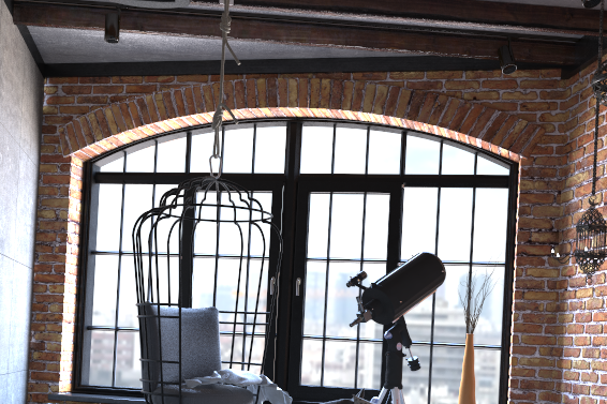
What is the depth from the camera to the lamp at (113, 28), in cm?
517.8
